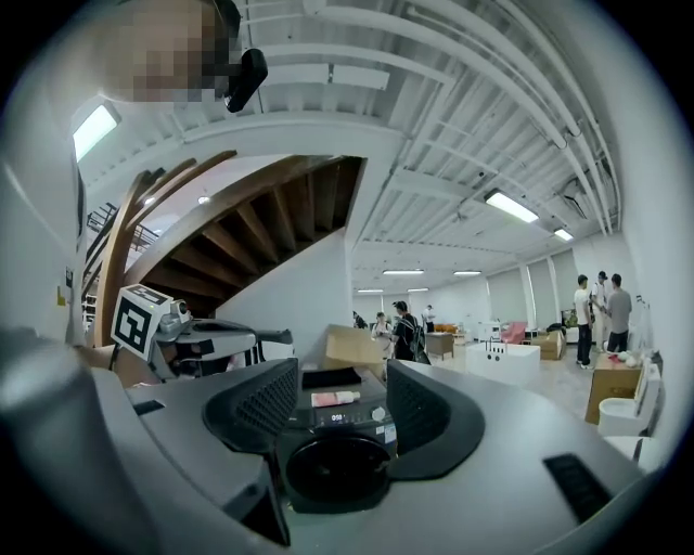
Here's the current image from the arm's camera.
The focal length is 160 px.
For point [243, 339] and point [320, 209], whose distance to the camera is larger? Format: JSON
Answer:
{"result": "point [320, 209]"}
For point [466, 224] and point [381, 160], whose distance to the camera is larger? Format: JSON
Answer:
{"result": "point [466, 224]"}
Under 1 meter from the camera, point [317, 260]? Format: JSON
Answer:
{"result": false}
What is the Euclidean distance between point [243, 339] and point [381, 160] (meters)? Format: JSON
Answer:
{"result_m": 1.36}
